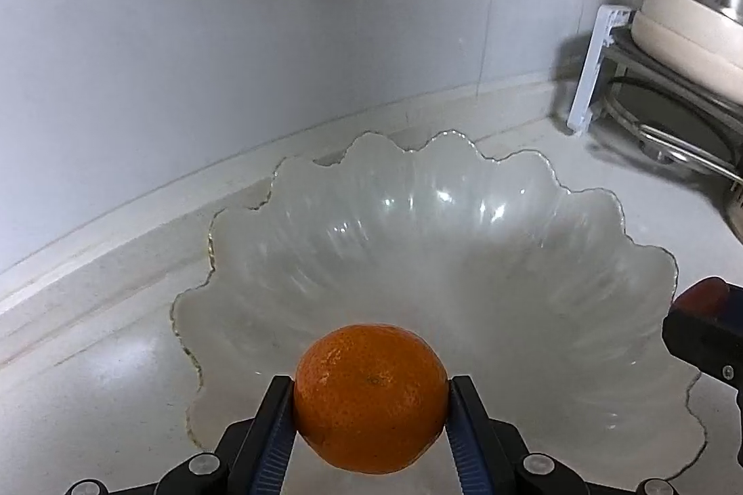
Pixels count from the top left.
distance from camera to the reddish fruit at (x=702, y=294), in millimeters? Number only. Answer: 124
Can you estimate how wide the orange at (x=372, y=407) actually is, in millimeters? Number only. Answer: 42
